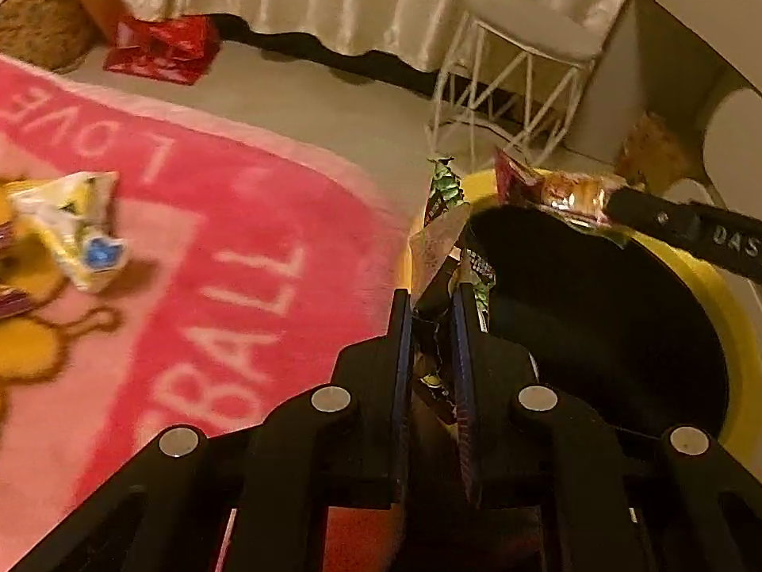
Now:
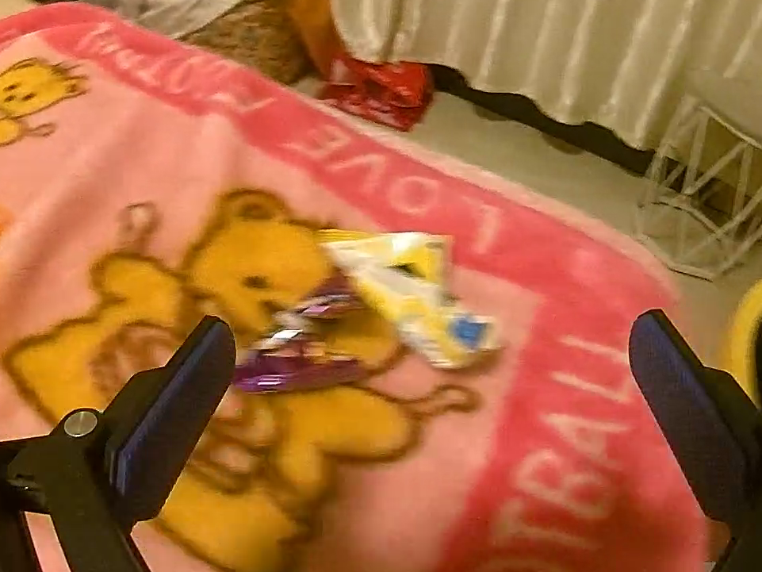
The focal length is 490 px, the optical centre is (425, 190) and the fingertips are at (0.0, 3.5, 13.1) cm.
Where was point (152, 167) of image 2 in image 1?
out of view
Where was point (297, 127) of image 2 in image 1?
[5, 95]
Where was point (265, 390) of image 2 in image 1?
out of view
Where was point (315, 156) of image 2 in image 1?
[15, 119]
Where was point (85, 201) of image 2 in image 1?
out of view
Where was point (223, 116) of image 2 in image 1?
out of view
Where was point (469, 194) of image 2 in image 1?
[148, 130]
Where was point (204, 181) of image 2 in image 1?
out of view
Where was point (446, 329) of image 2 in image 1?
[80, 254]
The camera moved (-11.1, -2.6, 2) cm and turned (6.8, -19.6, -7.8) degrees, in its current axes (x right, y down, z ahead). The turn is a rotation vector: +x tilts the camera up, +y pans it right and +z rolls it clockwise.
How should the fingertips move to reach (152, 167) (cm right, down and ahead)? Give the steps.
Same point in image 1: out of view, so can't triangulate
Depth ≈ 29.4 cm
Right of the camera ≈ -18.5 cm
Down from the camera ≈ -1.5 cm
From the fingertips = (right, down, depth) - fingertips = (-18.5, -1.5, 29.4) - (0.0, 3.5, 13.1) = (-18.5, -5.0, 16.3) cm
Would closing now pinch that exact spot? no
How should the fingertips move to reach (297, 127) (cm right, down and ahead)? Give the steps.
Same point in image 1: (5, 95)
Lens distortion: too large to triangulate
Depth ≈ 35.1 cm
Right of the camera ≈ -9.5 cm
Down from the camera ≈ -4.6 cm
From the fingertips = (right, down, depth) - fingertips = (-9.5, -4.6, 35.1) - (0.0, 3.5, 13.1) = (-9.5, -8.1, 22.0) cm
Would closing now pinch that exact spot? no
